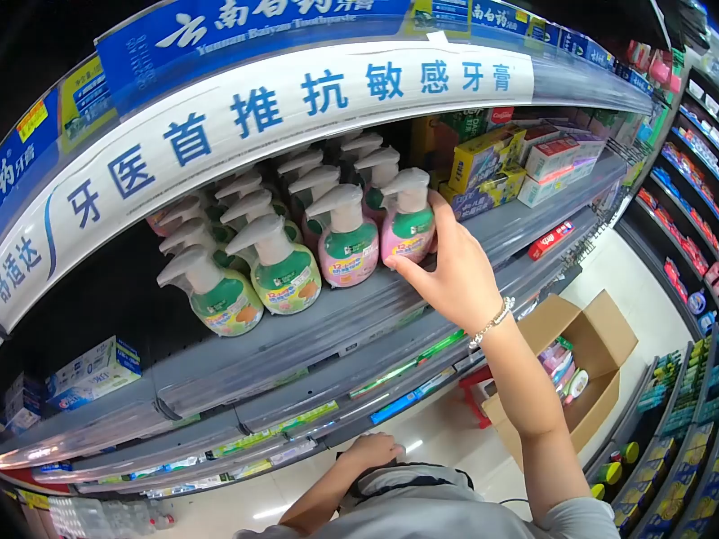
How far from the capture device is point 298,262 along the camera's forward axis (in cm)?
23.2

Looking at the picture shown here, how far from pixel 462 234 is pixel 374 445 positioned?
416mm

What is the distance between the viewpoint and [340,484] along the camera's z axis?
36.5 centimetres

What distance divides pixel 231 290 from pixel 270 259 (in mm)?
49

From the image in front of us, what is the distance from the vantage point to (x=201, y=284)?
199 mm

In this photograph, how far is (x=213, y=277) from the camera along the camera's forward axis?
204mm

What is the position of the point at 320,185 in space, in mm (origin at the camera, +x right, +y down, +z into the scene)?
(-35, -77, 243)

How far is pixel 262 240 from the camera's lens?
0.20 m

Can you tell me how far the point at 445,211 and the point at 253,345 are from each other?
23.5 centimetres

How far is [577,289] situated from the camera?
1586 mm

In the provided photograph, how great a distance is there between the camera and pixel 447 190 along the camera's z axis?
0.31 metres

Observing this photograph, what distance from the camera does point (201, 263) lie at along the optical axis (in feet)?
0.61

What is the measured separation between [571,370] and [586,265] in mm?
1308

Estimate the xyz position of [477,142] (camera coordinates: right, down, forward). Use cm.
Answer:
(13.3, -14.5, 27.1)

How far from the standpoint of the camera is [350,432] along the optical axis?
3.847 feet

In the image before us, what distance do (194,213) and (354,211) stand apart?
154 millimetres

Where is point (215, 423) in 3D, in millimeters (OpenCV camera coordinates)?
(-278, 293, 418)
